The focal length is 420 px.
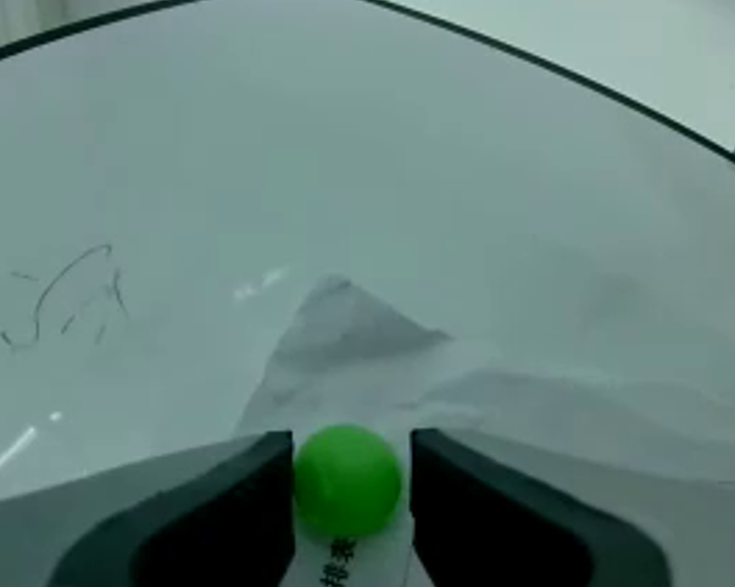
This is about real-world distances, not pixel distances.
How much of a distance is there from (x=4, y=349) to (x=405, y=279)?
0.472 feet

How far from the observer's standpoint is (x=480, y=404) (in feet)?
0.437

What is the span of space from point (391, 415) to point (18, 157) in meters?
0.211

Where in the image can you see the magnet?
(346, 477)

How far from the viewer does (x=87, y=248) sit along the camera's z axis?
14.1 centimetres

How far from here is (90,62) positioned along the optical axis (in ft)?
0.764

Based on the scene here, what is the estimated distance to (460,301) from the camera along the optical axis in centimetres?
16.1

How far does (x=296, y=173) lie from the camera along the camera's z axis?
0.633 feet

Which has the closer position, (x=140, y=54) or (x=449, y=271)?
(x=449, y=271)

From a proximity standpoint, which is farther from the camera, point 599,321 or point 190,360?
point 599,321

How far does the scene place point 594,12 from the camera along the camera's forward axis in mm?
666

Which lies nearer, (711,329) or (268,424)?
(268,424)

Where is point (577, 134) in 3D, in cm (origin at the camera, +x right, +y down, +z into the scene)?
(16.3, -11.8, 28.8)

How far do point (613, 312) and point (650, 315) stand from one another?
0.86 inches

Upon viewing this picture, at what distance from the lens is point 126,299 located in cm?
13.3

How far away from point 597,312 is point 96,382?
19.1cm

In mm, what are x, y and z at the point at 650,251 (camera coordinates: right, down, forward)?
(157, -19, 209)

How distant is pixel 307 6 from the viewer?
37.5cm
